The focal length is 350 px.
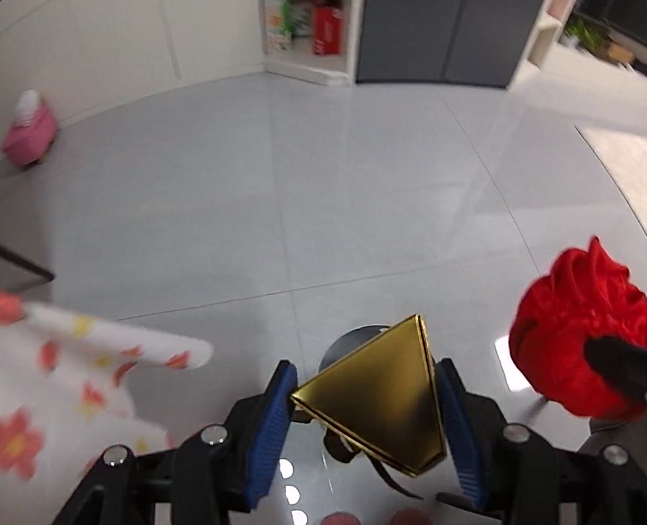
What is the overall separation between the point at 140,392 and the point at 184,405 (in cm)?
14.0

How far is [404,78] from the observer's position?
142.3 centimetres

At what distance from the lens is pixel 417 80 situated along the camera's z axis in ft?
4.704

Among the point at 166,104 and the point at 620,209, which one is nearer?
the point at 620,209

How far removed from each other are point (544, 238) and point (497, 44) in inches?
38.29

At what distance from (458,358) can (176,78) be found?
169.5 cm

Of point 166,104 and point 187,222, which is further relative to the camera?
point 166,104

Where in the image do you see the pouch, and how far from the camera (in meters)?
(579,345), 0.103 meters

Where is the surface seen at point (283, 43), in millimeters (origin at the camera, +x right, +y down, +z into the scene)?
(-226, -1075, 1465)

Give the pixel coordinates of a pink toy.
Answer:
[29,133]

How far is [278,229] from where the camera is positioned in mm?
1040

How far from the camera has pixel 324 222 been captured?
1.053 m

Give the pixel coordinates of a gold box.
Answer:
[383,405]

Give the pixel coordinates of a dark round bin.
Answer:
(349,348)

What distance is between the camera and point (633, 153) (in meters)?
1.345

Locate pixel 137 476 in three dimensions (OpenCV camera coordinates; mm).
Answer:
(-49, 52, 66)

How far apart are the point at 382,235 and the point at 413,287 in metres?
0.188

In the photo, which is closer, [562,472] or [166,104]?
[562,472]

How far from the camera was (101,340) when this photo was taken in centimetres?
28.2

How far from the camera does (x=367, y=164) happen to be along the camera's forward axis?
3.853 feet

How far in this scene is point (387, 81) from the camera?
4.689ft
